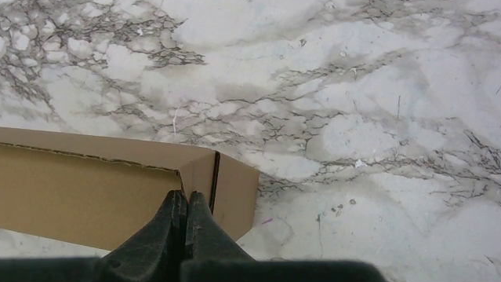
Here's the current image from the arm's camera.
### Before grasping the box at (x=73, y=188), should you move the gripper right? Format: JSON
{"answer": false}

### Measured only along the gripper's pointing direction, how far away from the fingertips is the box? In millimetres, please. Format: JSON
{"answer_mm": 33}

